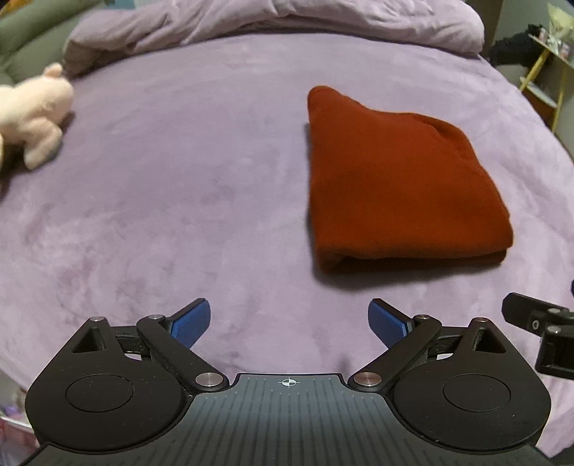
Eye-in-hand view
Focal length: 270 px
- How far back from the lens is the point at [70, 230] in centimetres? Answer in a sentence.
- The range from the camera to the point at [70, 230] is 28.4 cm.
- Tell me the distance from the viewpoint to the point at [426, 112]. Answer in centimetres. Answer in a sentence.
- Looking through the camera, the point at [426, 112] is about 39.7 cm away.
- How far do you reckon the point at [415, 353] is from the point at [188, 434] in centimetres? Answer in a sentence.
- Measured in 3D, the distance from the point at [415, 353] to the point at [188, 434] is 6.7 cm.
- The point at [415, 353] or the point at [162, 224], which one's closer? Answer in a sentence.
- Measured from the camera, the closer of the point at [162, 224] and the point at [415, 353] is the point at [415, 353].
